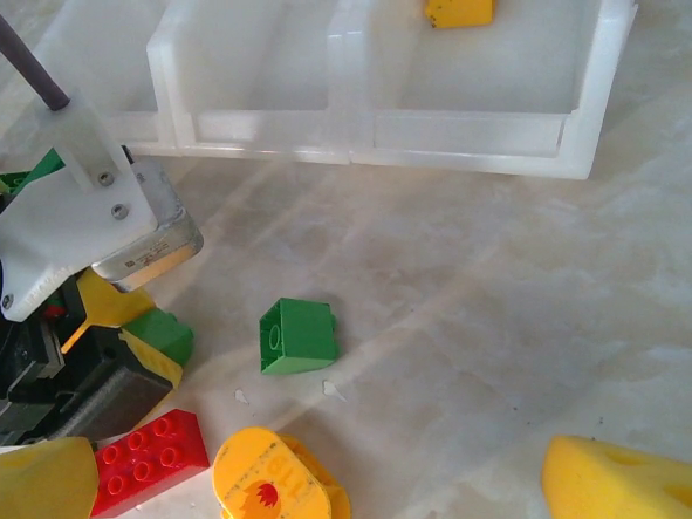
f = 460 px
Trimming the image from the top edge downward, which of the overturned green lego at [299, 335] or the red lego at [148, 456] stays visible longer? the red lego
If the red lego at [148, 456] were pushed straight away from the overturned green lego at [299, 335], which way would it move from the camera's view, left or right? left
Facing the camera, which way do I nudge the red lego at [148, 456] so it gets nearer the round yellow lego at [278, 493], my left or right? left
